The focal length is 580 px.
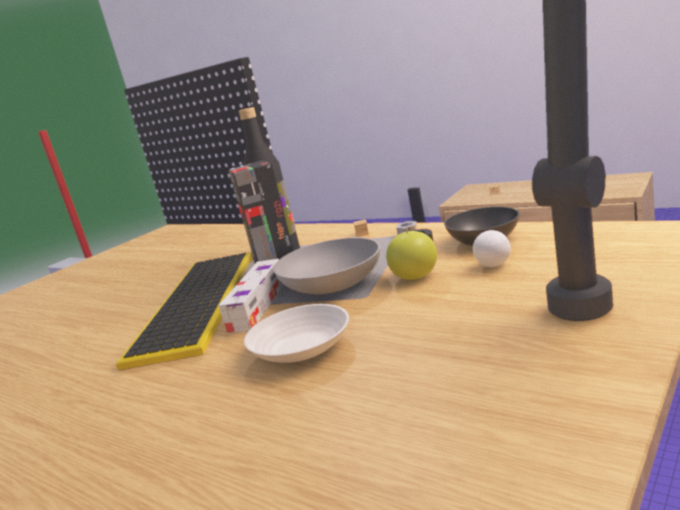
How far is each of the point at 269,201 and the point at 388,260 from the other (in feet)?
0.81

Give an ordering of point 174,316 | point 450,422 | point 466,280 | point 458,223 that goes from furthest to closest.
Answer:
point 458,223 → point 174,316 → point 466,280 → point 450,422

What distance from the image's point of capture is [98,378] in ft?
2.71

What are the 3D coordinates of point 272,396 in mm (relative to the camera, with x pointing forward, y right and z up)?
(678, -79, -166)

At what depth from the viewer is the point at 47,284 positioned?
139.3cm

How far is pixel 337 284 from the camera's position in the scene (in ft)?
2.94

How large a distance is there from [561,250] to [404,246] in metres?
0.26

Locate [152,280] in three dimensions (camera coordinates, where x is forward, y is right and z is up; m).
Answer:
(1.230, -0.399, -0.055)

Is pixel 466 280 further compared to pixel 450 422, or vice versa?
pixel 466 280

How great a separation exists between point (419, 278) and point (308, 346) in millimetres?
234

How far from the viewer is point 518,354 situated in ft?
2.13

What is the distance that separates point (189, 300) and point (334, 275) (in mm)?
287

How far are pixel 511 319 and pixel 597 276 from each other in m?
0.12

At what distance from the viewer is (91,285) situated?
1.30 m

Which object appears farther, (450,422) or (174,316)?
(174,316)

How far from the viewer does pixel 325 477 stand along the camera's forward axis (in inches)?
20.67

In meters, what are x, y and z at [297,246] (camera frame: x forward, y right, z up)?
(1.208, -0.090, 0.019)

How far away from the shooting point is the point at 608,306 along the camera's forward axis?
685mm

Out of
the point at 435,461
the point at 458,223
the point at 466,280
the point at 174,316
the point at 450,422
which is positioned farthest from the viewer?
the point at 458,223

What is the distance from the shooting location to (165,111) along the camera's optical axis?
2.49m

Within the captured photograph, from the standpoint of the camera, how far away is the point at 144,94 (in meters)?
2.53

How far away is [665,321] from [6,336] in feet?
3.59
